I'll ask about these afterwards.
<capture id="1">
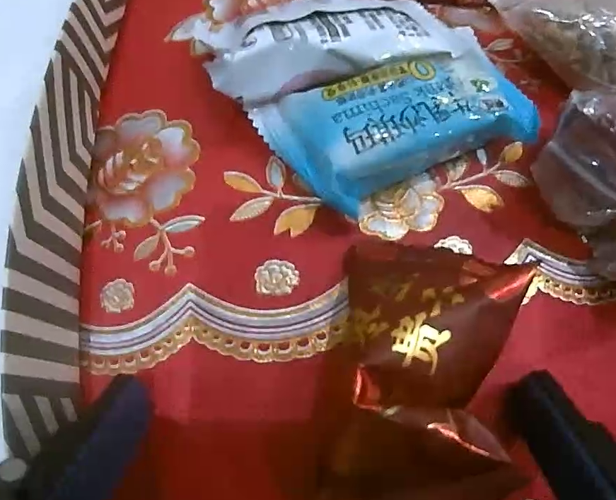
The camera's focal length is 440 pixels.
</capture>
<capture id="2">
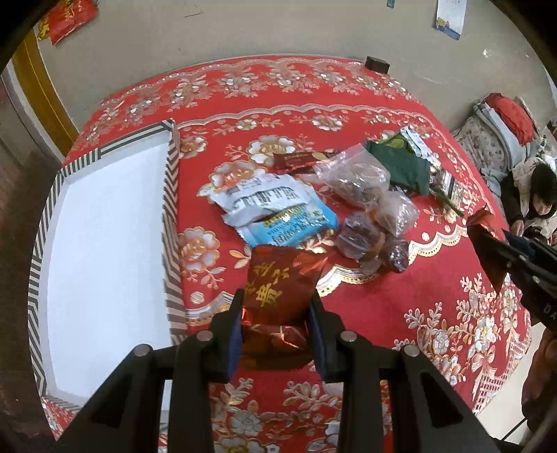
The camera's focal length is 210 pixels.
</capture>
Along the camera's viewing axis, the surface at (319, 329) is 82mm out.
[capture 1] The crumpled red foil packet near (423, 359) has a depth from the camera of 84mm.
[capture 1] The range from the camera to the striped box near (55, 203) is 110mm.
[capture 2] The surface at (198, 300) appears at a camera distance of 170mm.
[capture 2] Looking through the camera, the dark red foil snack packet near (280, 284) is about 98mm away.
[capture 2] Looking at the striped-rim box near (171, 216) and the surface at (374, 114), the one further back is the surface at (374, 114).
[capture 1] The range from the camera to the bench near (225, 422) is 110mm.
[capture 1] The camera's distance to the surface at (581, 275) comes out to 117mm.
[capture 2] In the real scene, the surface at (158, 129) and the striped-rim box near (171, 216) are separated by 145mm, point to point.
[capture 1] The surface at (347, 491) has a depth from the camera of 86mm.
